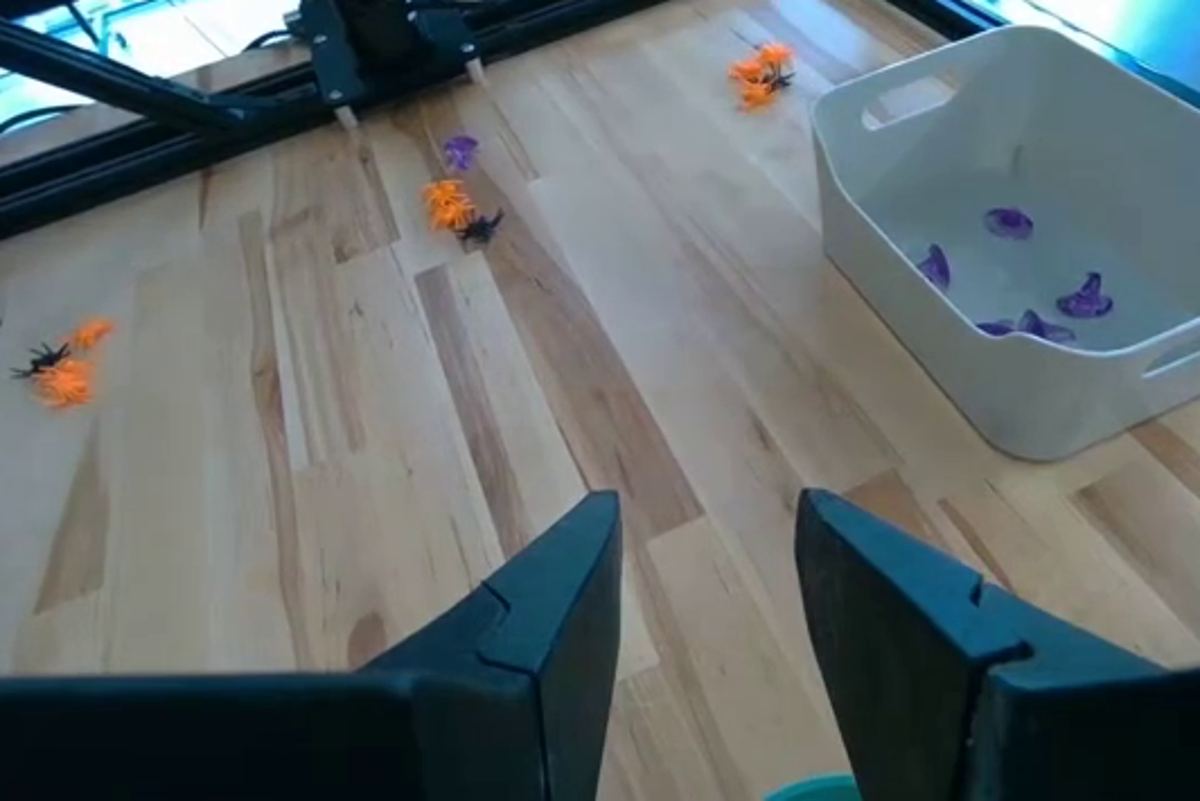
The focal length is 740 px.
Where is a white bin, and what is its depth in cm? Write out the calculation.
Location: (1165, 204)
Opposite edges: (905, 342), (1181, 102)
Apparent size = √((1181 - 905)² + (342 - 102)²) = 366 px
Real size ≈ 15.5 cm
Distance = focal length × real size / apparent size = 740 × 15.5 / 366 = 31.3 cm
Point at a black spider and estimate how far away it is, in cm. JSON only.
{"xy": [46, 357], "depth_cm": 44.9}
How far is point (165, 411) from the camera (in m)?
0.408
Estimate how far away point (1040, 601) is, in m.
0.277
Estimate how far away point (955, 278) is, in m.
0.374
